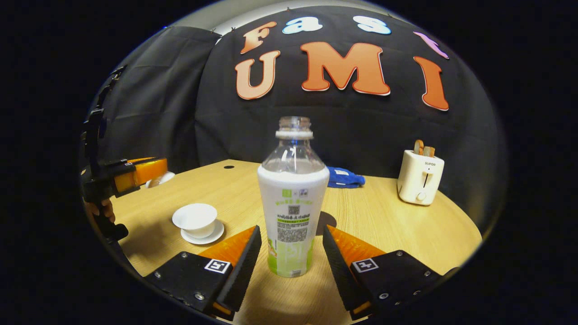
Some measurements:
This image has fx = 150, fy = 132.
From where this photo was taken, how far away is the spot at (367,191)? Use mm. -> 308 mm
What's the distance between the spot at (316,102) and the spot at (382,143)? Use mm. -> 224 mm
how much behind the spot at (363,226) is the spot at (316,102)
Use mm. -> 173 mm
